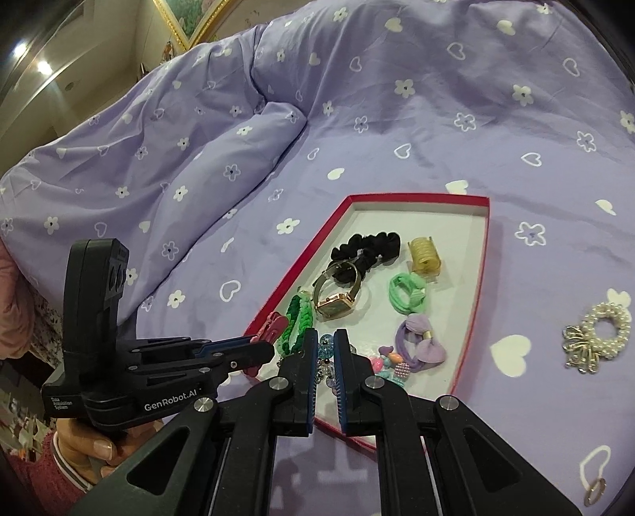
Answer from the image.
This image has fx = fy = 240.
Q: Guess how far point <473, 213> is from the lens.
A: 0.26 m
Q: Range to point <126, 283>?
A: 0.46 m
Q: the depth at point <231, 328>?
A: 0.30 m
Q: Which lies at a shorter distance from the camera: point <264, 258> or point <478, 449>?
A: point <478, 449>
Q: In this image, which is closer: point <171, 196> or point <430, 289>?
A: point <430, 289>
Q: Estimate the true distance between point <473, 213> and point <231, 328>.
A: 0.35 m
